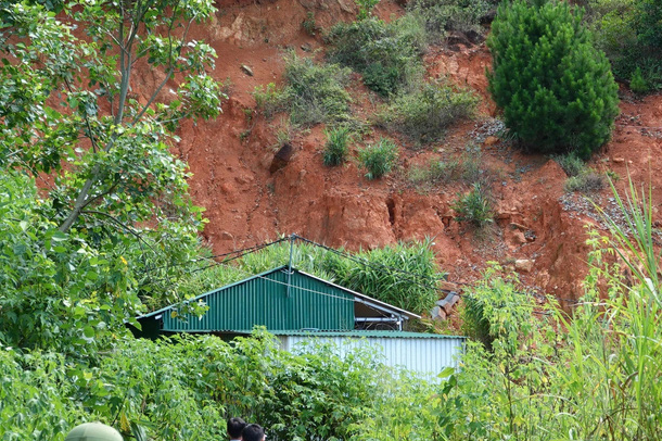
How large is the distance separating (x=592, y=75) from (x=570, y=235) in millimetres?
4148

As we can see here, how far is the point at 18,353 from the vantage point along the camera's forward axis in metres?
7.75

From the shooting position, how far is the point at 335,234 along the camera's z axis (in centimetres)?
2357

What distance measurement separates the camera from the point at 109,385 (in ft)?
28.0

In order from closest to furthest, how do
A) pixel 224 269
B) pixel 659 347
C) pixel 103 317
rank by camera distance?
pixel 659 347, pixel 103 317, pixel 224 269

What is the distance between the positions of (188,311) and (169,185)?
1411 mm

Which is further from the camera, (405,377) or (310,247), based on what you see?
(310,247)

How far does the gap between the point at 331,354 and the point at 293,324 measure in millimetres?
4504

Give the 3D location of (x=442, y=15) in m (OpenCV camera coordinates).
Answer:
(3.18, -5.86, 27.77)

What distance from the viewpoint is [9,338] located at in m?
8.59

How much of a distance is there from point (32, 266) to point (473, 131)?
18.0m

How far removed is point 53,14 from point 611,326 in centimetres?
796

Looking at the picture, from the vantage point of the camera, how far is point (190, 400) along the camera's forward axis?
9.90 metres

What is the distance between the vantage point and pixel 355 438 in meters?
9.15

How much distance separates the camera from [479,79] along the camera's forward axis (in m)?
26.7

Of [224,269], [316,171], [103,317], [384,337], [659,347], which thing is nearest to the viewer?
[659,347]

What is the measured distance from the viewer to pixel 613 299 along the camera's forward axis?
4.50 m

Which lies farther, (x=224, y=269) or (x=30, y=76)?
(x=224, y=269)

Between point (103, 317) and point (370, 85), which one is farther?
point (370, 85)

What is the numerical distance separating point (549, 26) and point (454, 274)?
6619mm

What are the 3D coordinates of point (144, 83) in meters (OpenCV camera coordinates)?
(-4.86, -3.61, 25.94)

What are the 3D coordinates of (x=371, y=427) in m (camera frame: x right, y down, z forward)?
(0.35, 1.78, 8.50)

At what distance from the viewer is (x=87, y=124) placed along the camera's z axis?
1077 centimetres
